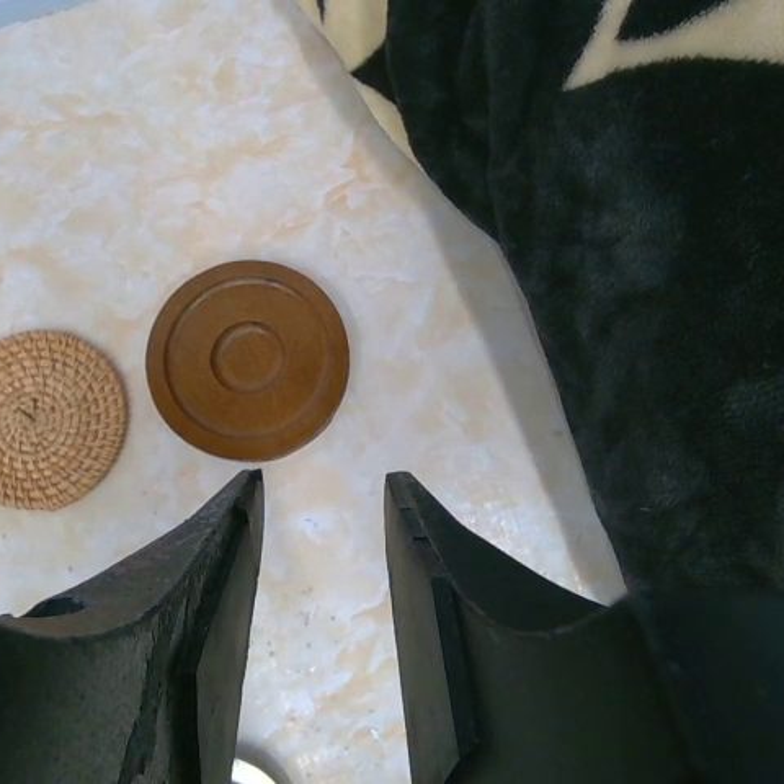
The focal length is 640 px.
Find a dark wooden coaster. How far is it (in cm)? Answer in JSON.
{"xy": [247, 347], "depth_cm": 34.6}
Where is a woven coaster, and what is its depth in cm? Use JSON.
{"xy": [36, 407], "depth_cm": 34.4}
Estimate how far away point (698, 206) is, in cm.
19.1
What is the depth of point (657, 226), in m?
0.21
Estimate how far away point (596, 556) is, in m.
0.33
